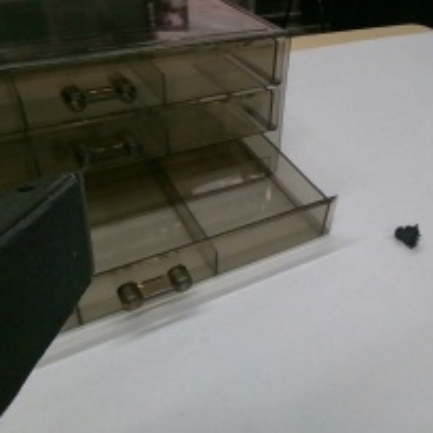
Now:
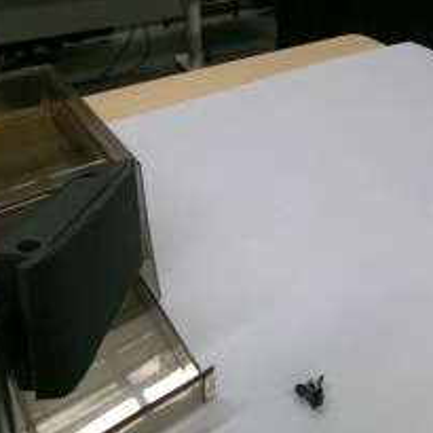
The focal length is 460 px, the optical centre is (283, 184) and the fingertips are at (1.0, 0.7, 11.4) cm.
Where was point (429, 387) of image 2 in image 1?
out of view
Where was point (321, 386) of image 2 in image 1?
[417, 231]
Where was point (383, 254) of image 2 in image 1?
out of view
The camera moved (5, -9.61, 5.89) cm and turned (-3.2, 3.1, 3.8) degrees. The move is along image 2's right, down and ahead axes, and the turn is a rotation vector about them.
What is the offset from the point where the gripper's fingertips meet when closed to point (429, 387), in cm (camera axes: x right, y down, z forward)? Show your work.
In image 1: out of view, so can't triangulate
Depth ≈ 24.8 cm
Right of the camera ≈ 8.0 cm
Down from the camera ≈ 11.1 cm
Offset = (right, down, depth) − fingertips = (8.0, 11.1, 24.8) − (1.0, 0.7, 11.4) = (7.0, 10.4, 13.4) cm
Would the fingertips close on that exact spot? no
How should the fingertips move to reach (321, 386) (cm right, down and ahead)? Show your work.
In image 1: (417, 231)
Lens distortion: small
Without the rotation = (417, 231) rotated by (3.2, -3.1, -3.8) degrees = (392, 197)
Disparity in y = 197 − 386 = -189 px
Pixels from centre = 197 − 184 = 13 px
Depth = (focal length × move down − pixels from centre × move ahead) / disparity = (460 × (-9.61) − 13 × 5.89) / (-189) = (-4420.6 − 76.57) / (-189) = -4497.17 / (-189) = 23.8 cm
Right of the camera = (x − centre x) × depth / focal length = (321 − 283) × 23.8 / 460 = 2.0 cm
Down from the camera = (y − centre y) × depth / focal length = (386 − 184) × 23.8 / 460 = 10.5 cm
Offset = (right, down, depth) − fingertips = (2.0, 10.5, 23.8) − (1.0, 0.7, 11.4) = (1.0, 9.8, 12.4) cm
Would the fingertips close on that exact spot? no
